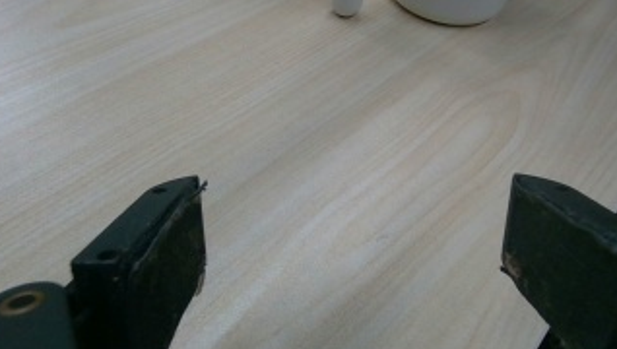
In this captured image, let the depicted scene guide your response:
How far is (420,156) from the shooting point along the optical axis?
17.1 centimetres

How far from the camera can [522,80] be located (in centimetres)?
20.6

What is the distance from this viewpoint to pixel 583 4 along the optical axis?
0.846 ft

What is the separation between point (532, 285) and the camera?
0.08 m

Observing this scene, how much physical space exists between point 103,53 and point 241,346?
0.15 metres

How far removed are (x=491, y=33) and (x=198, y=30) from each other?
15.8 centimetres

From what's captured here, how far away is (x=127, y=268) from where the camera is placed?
65mm

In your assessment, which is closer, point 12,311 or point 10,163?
point 12,311

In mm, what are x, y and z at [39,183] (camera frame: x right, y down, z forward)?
(-94, 3, 149)

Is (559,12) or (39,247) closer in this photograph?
(39,247)

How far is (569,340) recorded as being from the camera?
0.237 feet

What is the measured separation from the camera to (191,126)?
0.562 ft

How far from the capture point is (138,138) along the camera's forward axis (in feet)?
0.54

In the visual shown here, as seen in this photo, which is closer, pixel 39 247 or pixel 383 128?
pixel 39 247

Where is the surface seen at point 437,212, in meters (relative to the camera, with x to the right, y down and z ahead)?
(0.048, 0.014, 0.155)

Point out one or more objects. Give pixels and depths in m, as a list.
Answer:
- table [204,82]: 0.188 m

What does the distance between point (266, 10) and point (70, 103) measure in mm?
110

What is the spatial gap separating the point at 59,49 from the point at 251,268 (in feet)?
0.47
